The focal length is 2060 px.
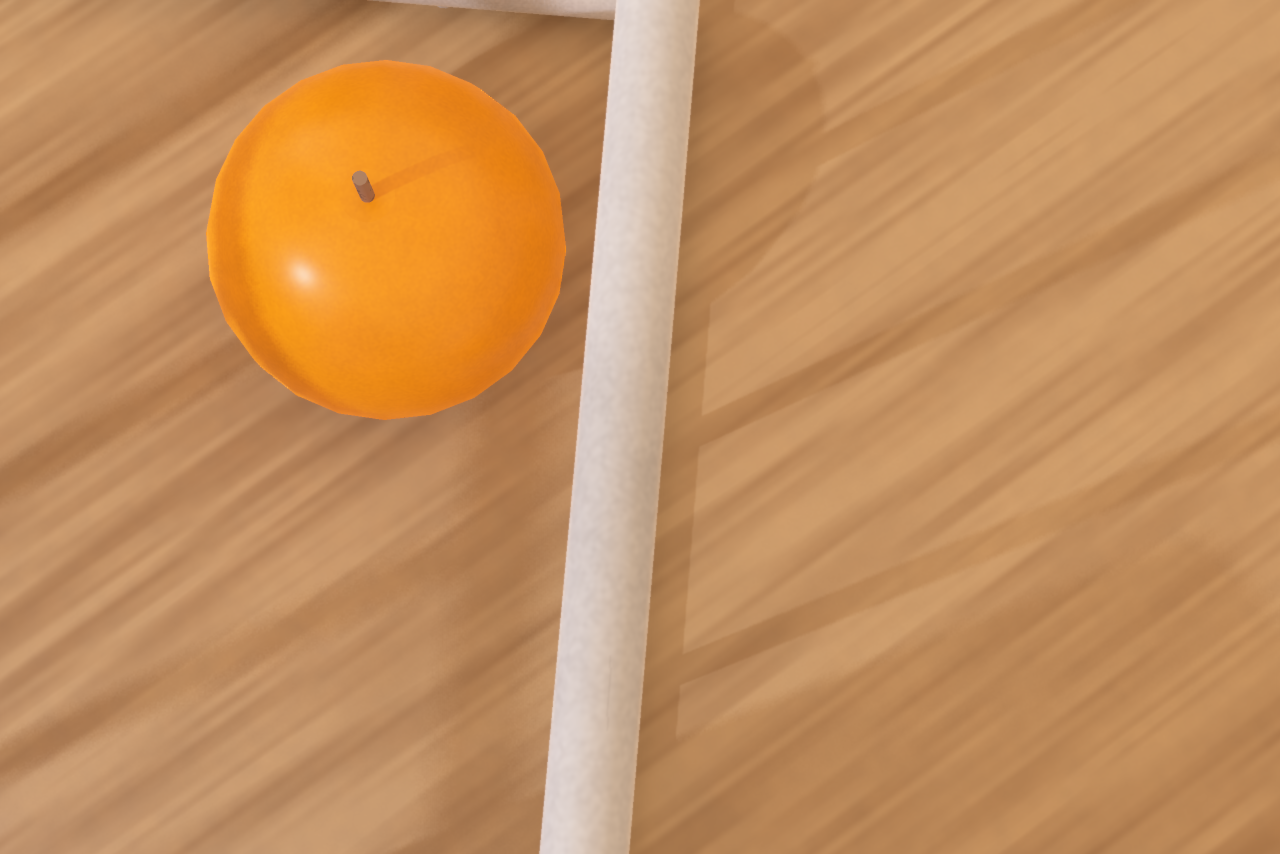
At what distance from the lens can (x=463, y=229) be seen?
1.144 feet

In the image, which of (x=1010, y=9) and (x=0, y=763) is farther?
(x=1010, y=9)

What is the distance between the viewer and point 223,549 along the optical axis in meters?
0.396

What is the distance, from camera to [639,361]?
0.187 m

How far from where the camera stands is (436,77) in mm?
363

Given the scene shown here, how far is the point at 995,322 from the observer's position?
40.4 cm

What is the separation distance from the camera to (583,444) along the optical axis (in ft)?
0.614

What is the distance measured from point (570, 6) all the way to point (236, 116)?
0.070m

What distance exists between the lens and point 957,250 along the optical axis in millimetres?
406

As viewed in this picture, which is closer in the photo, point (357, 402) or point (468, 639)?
point (357, 402)

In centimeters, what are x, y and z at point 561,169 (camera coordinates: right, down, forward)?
(-1.6, -5.1, 40.9)

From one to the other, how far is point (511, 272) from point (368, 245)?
0.026 metres

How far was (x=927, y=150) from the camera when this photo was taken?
410mm

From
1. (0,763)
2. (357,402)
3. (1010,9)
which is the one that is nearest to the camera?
(357,402)

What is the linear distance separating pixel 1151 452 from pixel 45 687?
0.216 metres

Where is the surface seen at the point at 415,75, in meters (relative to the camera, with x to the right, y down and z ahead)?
(-0.039, -0.061, 0.361)

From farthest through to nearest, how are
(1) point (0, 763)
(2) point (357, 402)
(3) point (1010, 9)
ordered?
(3) point (1010, 9) > (1) point (0, 763) > (2) point (357, 402)

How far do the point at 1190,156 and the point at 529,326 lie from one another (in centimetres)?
14.1

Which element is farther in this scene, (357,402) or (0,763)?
(0,763)

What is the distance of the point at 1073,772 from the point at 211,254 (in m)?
0.186

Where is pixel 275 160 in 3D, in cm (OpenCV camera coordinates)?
(-6.2, -4.5, 35.1)

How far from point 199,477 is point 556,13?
115mm

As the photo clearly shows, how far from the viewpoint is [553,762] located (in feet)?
0.599
